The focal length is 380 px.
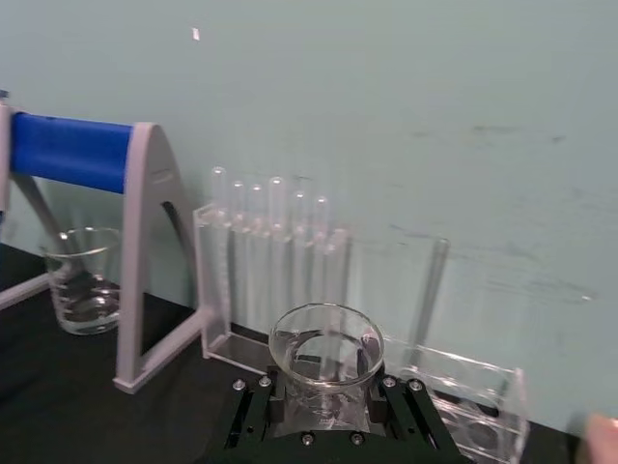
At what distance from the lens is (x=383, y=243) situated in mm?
390

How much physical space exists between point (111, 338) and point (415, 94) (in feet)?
1.480

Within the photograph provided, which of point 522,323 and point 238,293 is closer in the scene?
point 522,323

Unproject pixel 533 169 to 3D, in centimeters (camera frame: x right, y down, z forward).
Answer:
(18.7, -5.2, 31.1)

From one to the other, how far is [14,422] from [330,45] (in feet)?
1.513

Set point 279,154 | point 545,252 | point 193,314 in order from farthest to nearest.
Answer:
point 193,314 → point 279,154 → point 545,252

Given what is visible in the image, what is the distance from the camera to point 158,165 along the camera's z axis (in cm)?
37.5

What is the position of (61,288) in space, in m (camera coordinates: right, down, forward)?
(-0.295, 0.068, 0.453)

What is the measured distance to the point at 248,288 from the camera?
481mm

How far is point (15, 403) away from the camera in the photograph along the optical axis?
378mm

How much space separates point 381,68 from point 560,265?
0.761 feet

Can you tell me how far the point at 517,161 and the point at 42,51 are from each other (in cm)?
59.3

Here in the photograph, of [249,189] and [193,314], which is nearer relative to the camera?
[249,189]

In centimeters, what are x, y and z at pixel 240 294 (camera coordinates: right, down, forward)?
(-8.4, 8.0, 48.9)

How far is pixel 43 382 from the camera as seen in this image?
0.405m

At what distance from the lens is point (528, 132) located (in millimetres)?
304

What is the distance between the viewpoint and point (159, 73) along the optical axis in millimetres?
437

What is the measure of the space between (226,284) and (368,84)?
0.258 m

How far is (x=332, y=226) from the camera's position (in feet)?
1.338

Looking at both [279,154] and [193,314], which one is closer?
[279,154]

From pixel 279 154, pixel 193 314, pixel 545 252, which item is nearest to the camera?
pixel 545 252

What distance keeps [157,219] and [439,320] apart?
375 millimetres

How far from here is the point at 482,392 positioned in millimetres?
388
